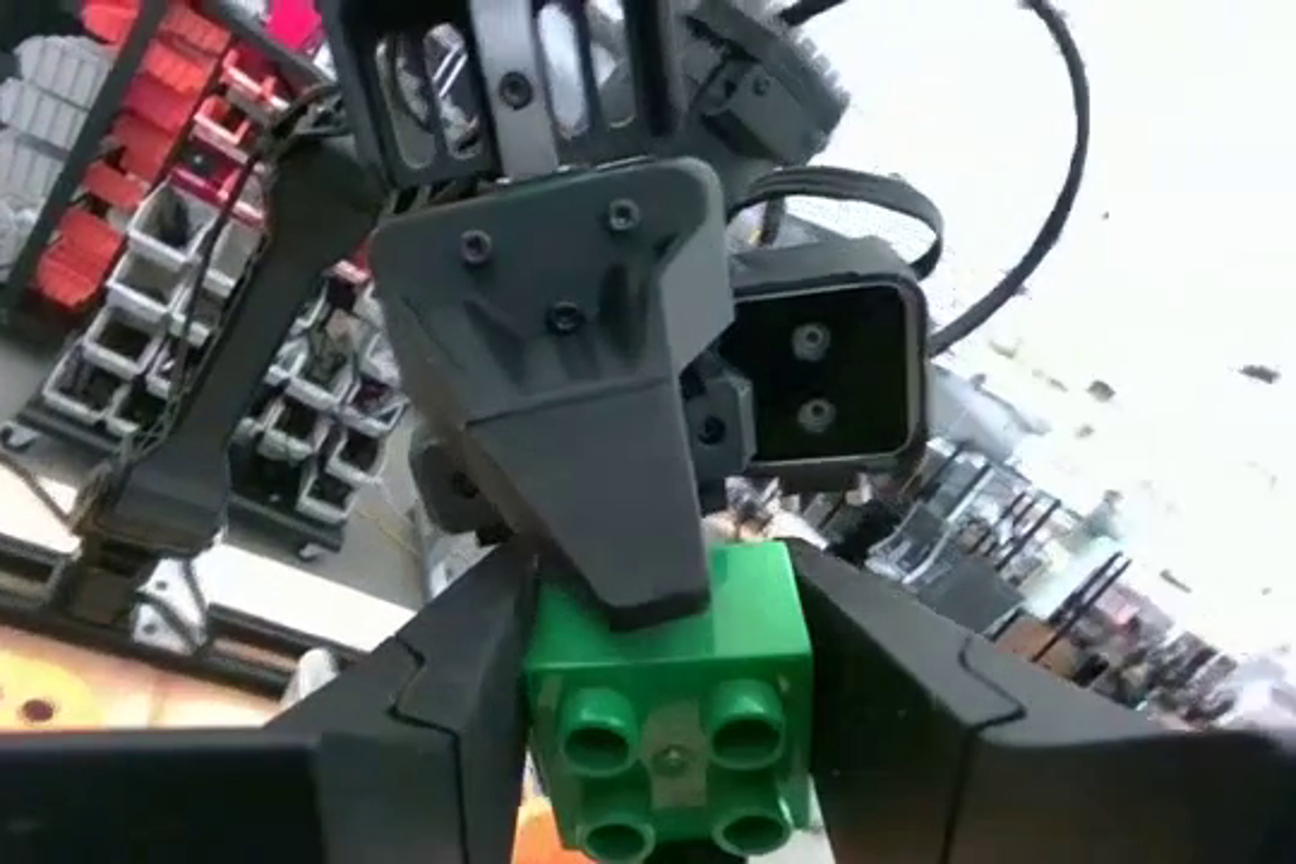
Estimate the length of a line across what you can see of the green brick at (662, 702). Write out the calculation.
Real size ≈ 3.0 cm
Opposite edges: (532, 708), (810, 697)
Apparent size = √((810 − 532)² + (708 − 697)²) = 278 px
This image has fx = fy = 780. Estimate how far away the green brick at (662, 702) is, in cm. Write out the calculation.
Distance = focal length × real size / apparent size = 780 × 3.0 / 278 = 8.4 cm
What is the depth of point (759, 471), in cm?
19.3
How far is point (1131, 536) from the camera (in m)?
3.832
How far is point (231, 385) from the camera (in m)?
0.514
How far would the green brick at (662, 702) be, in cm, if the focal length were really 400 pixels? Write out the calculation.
Distance = focal length × real size / apparent size = 400 × 3.0 / 278 = 4.3 cm
